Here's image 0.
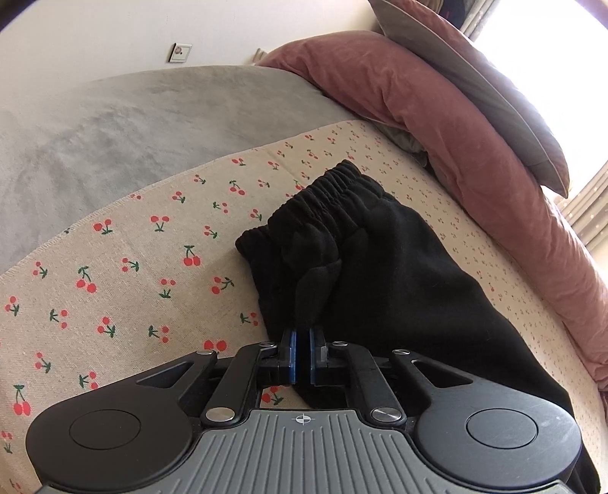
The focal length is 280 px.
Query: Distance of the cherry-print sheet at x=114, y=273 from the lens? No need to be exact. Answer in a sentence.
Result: The cherry-print sheet at x=114, y=273 sits about 144 mm away.
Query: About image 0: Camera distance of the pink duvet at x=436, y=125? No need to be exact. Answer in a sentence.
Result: The pink duvet at x=436, y=125 sits about 452 mm away.
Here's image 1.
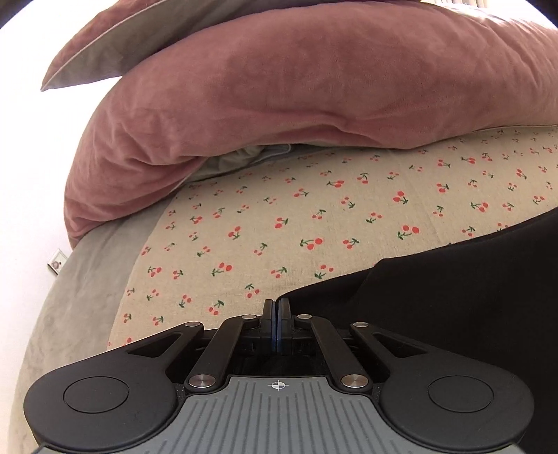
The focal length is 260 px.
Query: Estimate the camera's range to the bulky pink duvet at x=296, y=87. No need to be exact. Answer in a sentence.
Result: I'd estimate 207 mm.
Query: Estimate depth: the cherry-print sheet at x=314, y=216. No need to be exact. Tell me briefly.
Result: Approximately 221 mm.
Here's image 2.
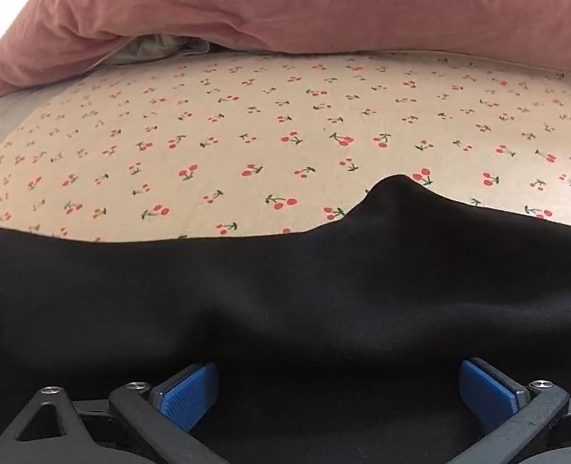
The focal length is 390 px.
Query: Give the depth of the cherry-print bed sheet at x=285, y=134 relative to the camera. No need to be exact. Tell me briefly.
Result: Roughly 272 mm from the viewpoint.
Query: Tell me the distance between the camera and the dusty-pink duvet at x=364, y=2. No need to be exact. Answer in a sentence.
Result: I'd say 337 mm.
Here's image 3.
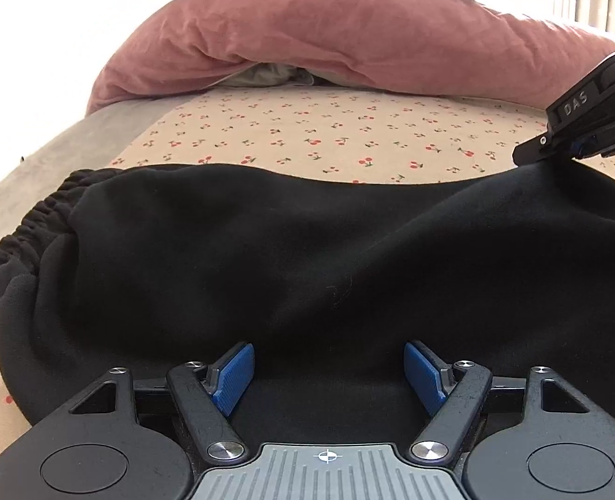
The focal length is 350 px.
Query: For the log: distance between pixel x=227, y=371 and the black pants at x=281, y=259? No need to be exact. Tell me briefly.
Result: Looks like 60 mm.
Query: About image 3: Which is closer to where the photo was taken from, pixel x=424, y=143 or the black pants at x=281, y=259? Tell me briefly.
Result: The black pants at x=281, y=259, by the look of it.
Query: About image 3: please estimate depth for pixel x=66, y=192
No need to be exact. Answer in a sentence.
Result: That's 158 mm.
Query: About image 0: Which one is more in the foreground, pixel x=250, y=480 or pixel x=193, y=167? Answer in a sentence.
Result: Pretty sure it's pixel x=250, y=480.
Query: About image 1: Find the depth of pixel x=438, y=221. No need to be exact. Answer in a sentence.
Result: The depth is 176 mm.
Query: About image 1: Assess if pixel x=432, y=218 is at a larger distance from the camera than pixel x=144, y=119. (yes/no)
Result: No
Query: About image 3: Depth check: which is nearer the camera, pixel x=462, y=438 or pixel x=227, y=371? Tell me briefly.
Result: Should be pixel x=462, y=438.
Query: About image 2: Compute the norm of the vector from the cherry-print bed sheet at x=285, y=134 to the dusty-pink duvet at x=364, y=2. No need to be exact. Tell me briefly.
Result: ~188 mm
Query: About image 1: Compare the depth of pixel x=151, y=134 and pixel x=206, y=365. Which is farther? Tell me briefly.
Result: Pixel x=151, y=134.
